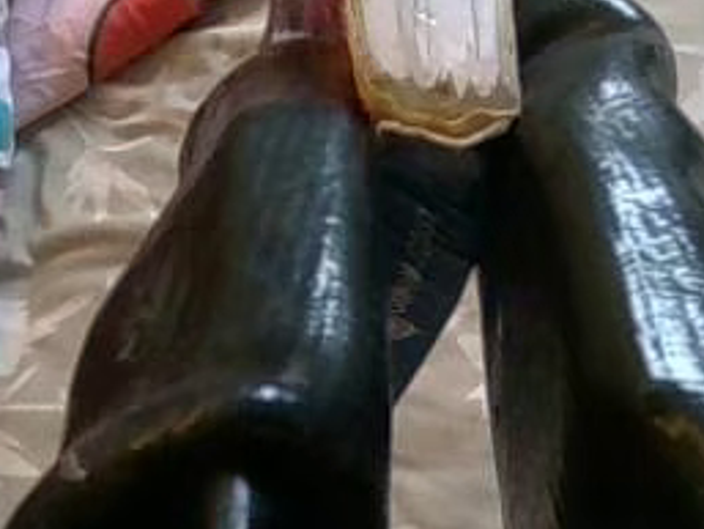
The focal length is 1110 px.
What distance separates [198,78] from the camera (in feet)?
1.77

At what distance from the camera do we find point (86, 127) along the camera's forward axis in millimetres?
538

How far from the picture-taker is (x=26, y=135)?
1.755ft

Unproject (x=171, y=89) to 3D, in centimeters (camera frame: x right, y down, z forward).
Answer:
(-9.0, -8.6, 54.0)

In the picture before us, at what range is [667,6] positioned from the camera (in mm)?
512

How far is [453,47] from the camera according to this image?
72 mm

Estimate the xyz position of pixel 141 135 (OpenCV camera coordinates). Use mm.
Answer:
(-102, -62, 528)

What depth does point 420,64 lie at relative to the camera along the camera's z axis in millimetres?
72

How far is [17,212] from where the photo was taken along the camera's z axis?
514mm

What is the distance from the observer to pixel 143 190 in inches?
19.95

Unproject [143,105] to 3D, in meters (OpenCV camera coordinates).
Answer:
(-0.103, -0.078, 0.539)

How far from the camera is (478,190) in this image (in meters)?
0.08
